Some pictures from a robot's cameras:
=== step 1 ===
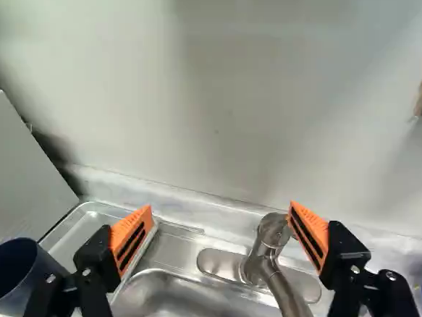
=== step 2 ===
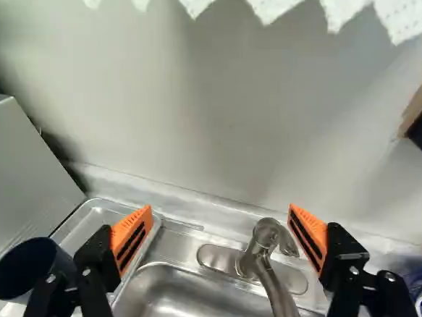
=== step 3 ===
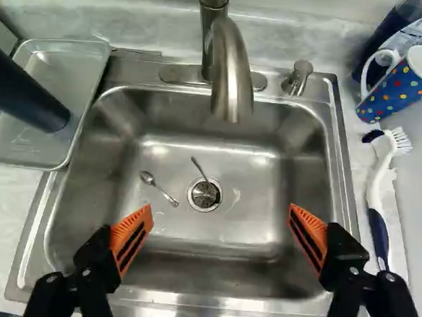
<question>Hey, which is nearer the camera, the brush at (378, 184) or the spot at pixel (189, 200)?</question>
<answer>brush at (378, 184)</answer>
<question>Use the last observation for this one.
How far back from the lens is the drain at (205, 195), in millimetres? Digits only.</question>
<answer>543</answer>
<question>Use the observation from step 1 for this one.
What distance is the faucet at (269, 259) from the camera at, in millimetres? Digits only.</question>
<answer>258</answer>
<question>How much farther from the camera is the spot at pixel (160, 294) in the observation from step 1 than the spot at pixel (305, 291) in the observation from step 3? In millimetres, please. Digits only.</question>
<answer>135</answer>
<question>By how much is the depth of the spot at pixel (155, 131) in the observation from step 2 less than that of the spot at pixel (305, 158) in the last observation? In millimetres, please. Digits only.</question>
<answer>85</answer>
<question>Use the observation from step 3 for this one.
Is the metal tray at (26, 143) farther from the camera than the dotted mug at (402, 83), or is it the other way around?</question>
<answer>metal tray</answer>
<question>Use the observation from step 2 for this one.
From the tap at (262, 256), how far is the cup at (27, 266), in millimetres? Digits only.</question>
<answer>396</answer>
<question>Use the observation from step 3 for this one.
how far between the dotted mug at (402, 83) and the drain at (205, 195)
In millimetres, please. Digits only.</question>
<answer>502</answer>
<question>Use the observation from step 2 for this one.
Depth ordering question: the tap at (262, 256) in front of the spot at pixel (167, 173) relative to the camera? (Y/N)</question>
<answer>Y</answer>
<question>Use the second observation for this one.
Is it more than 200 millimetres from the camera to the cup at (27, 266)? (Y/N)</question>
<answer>Y</answer>
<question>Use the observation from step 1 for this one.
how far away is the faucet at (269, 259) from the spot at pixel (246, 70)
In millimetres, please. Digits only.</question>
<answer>282</answer>
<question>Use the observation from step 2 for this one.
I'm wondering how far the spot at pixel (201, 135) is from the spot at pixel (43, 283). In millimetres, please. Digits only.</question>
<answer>278</answer>
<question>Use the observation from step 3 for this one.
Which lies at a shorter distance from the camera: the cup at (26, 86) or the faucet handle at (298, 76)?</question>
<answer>cup</answer>
